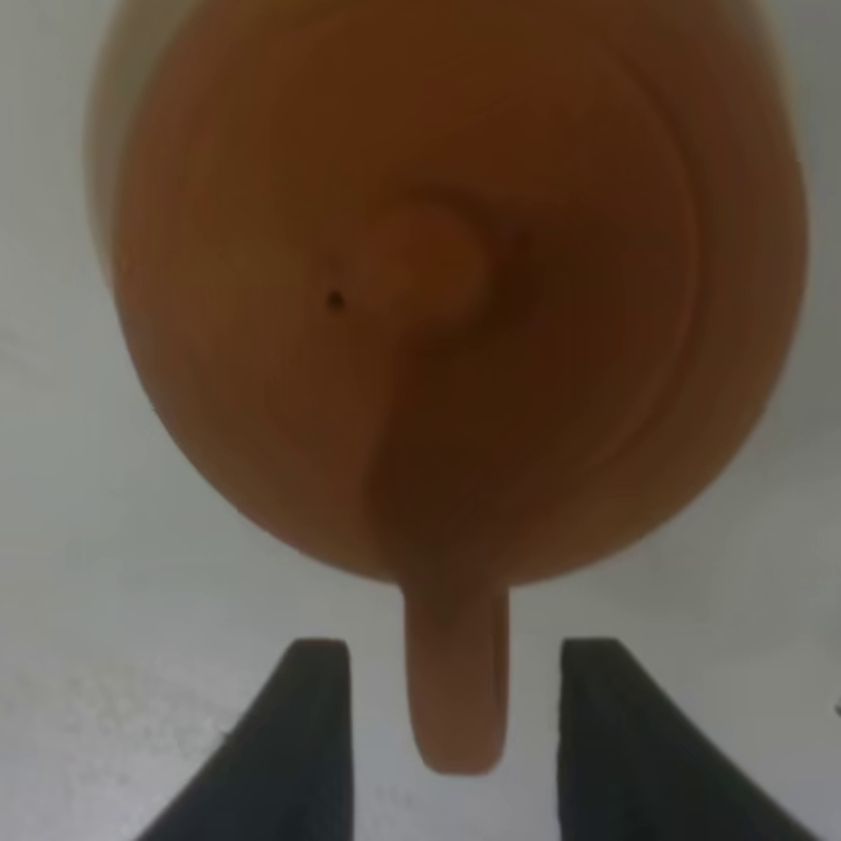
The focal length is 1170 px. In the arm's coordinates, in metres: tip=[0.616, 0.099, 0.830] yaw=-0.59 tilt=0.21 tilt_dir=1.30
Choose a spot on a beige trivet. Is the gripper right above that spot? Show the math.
Beige trivet: pixel (122, 62)
Spot straight below the gripper: (480, 472)
Offset right in the picture ≈ -0.054 m
Offset up in the picture ≈ 0.066 m
Picture right, in the arm's axes = (cos(yaw), sin(yaw)) = (cos(-0.59), sin(-0.59)) = (0.831, -0.556)
Picture up, in the arm's axes = (-sin(yaw), cos(yaw)) = (0.556, 0.831)
Move = offset right × picture right + offset up × picture up = -0.054 × (0.831, -0.556) + 0.066 × (0.556, 0.831) = (-0.008, 0.085) m
Target = tip + move = (0.616, 0.099) + (-0.008, 0.085) = (0.608, 0.184) m
Distance to move = √((-0.008)² + 0.085²) = 0.085 m
Lined up (within 0.02 m)? 0.085 ≥ 0.02, so no
